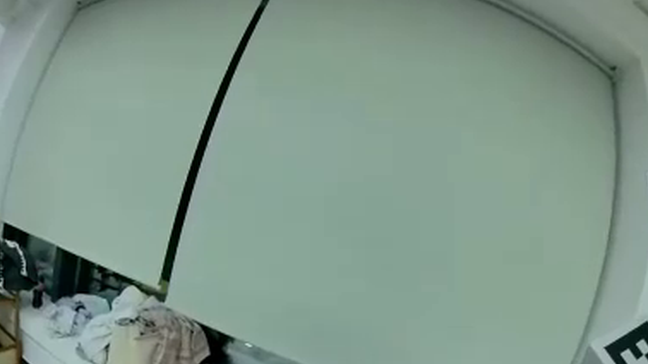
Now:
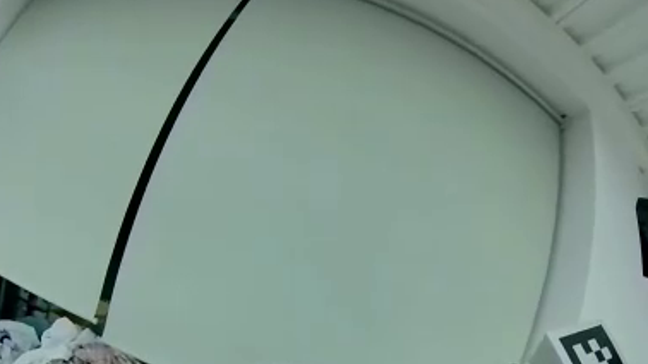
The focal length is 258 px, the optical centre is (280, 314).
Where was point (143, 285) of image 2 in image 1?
[199, 256]
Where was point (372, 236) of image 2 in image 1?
[412, 199]
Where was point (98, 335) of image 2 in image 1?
[161, 301]
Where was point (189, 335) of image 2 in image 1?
[240, 299]
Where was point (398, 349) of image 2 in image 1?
[443, 314]
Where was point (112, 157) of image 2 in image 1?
[167, 146]
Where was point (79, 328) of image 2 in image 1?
[145, 296]
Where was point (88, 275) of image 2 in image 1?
[150, 249]
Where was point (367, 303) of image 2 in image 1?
[410, 266]
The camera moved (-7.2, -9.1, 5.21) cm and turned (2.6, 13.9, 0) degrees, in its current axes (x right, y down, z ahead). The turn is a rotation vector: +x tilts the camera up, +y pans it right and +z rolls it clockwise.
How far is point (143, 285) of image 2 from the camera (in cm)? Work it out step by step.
Match in image 1: (199, 256)
Lens distortion: too large to triangulate
Depth by eye ≈ 87.5 cm
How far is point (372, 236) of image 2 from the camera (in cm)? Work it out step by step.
Match in image 1: (412, 199)
Lens distortion: too large to triangulate
Depth by eye ≈ 87.8 cm
